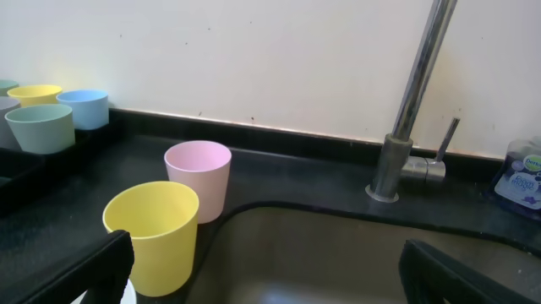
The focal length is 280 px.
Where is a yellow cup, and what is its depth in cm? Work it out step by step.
Pixel: (153, 210)
Edges: (138, 185), (184, 281)
Span in pixels = sqrt((184 - 138)^2 + (281 - 185)^2) = 106 px
Actual span: about 10.0 cm
Distance = focal length * actual span / span in pixels = 280 * 10.0 / 106 = 26.4 cm
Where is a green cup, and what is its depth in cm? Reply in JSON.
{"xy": [40, 123], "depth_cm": 36.4}
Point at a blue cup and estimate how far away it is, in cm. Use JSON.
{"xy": [89, 115], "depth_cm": 45.6}
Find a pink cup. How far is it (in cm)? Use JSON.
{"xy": [198, 159], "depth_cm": 35.6}
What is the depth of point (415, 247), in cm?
8.9
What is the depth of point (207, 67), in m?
0.473
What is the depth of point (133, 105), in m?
0.527
